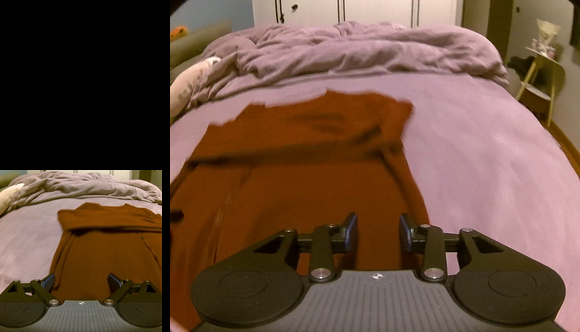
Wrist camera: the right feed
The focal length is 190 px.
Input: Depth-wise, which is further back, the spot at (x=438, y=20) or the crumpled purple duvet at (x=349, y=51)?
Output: the spot at (x=438, y=20)
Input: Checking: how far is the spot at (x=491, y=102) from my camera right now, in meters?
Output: approximately 0.398 meters
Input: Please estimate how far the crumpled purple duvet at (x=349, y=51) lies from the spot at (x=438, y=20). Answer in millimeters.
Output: approximately 1777 millimeters
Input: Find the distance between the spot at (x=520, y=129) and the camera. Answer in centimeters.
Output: approximately 31.2 centimeters
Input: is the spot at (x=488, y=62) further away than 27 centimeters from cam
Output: yep
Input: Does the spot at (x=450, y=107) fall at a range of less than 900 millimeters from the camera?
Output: yep
